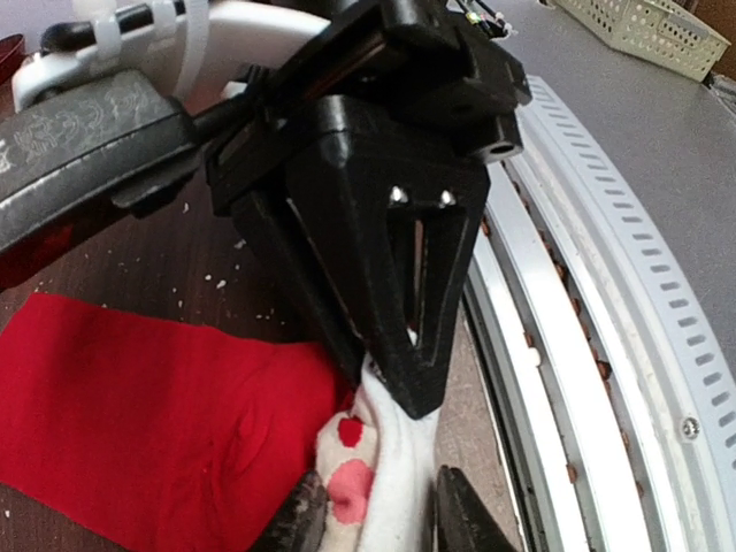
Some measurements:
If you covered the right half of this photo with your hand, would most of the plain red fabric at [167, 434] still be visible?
yes
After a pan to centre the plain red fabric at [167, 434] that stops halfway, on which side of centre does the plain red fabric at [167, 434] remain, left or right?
left
